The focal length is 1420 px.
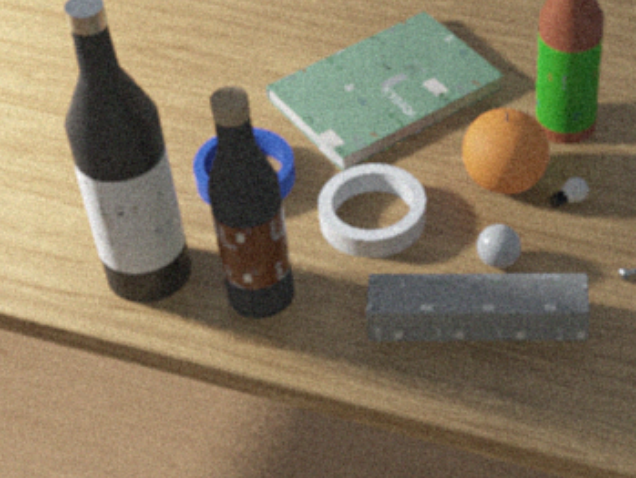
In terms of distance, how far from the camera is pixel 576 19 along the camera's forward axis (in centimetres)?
128.5

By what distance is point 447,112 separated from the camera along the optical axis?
1.427 m

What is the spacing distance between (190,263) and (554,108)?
37.8 cm

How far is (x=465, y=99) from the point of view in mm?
1432

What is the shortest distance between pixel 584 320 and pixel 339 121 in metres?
0.350

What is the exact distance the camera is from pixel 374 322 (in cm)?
121.9

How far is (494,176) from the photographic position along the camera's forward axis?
1.305 meters

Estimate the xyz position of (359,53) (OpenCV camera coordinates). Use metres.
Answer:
(0.043, -0.193, 1.482)

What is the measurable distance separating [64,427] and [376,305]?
41.57 inches

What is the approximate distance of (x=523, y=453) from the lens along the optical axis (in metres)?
1.156

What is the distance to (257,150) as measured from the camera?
115.9 cm

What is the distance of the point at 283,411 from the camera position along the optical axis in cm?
214.4

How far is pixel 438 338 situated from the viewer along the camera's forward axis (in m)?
1.229

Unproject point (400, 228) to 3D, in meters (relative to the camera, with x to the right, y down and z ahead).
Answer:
(0.074, -0.009, 1.295)

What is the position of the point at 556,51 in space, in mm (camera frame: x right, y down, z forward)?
(222, -175, 1311)
